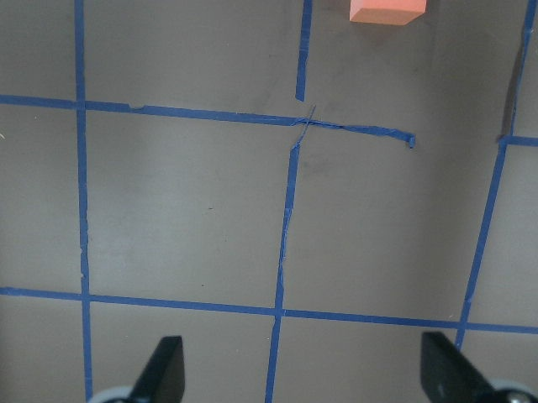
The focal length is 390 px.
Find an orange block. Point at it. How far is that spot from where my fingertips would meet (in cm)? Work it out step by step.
Where the fingertips would meet: at (300, 344), depth ≈ 16.0 cm
Orange block: at (376, 12), depth ≈ 37.4 cm
Ahead = object depth - fingertip depth = 37.4 - 16.0 = 21.4 cm
Right of the fingertips ≈ 8.8 cm
Down from the fingertips ≈ -24.1 cm
Total distance = sqrt(ahead^2 + right^2 + down^2) = sqrt(21.4^2 + 8.8^2 + (-24.1)^2) = 33.4 cm
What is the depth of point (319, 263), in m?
0.481
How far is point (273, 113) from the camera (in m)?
0.438
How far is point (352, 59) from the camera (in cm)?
42.4
